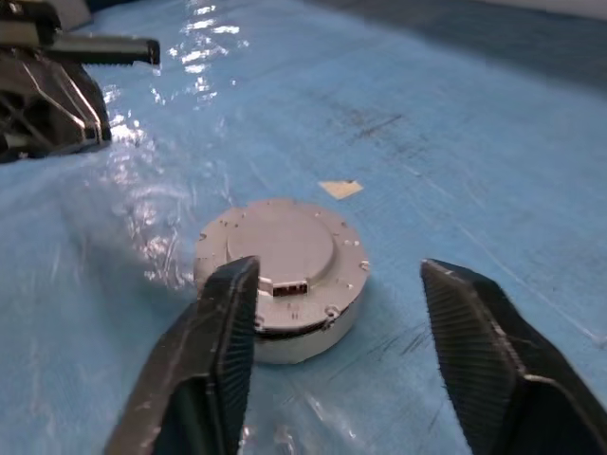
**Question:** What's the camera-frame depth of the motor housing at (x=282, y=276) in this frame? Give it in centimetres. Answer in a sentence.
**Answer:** From the viewpoint of this photo, the motor housing at (x=282, y=276) is 17.9 centimeters away.

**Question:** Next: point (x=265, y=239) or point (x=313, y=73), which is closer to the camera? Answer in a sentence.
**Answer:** Point (x=265, y=239) and point (x=313, y=73) differ in depth, and the closer of them is point (x=265, y=239).

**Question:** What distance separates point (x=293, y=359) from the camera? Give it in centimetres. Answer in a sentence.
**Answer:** The z-distance from the camera to point (x=293, y=359) is 19.1 centimeters.

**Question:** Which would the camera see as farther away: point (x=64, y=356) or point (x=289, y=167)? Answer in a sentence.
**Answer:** Of point (x=64, y=356) and point (x=289, y=167), the one farther from the camera is point (x=289, y=167).

